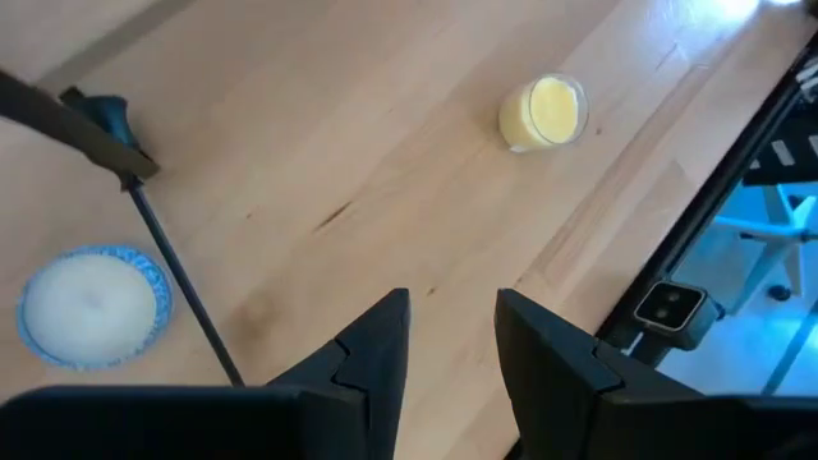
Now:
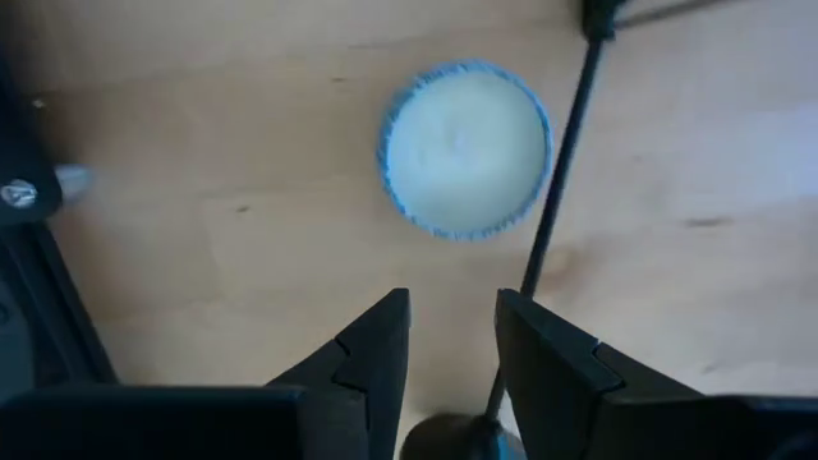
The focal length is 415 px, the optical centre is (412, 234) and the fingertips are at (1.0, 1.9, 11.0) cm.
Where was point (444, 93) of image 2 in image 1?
[58, 279]
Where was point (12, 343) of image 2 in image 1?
out of view
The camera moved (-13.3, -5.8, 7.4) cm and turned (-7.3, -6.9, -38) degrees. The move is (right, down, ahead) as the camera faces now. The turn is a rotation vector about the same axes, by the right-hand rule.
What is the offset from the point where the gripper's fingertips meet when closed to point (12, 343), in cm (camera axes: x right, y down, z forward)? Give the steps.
Match in image 1: out of view, so can't triangulate
Depth ≈ 15.1 cm
Right of the camera = (x - centre x) · depth / focal length = (12 - 412) · 15.1 / 415 = -14.6 cm
Down from the camera = (y - centre y) · depth / focal length = (343 - 234) · 15.1 / 415 = 4.0 cm
Offset = (right, down, depth) - fingertips = (-14.6, 4.0, 15.1) - (1.0, 1.9, 11.0) = (-15.6, 2.1, 4.1) cm
Between the fingers? no
